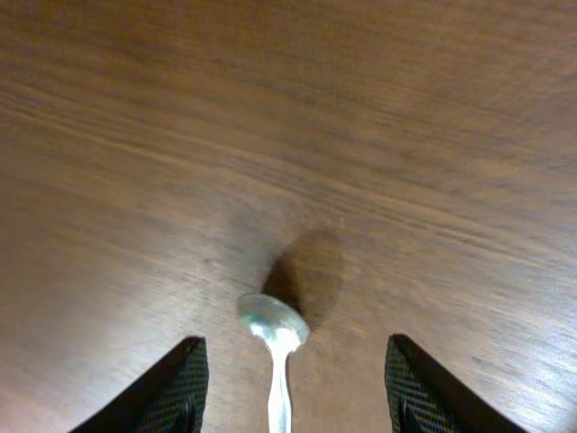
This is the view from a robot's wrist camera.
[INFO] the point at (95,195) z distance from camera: 6.3 inches
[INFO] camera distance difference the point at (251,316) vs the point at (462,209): 1.3 inches
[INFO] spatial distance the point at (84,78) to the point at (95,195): 1.8 inches
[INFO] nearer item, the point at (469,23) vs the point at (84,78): the point at (469,23)
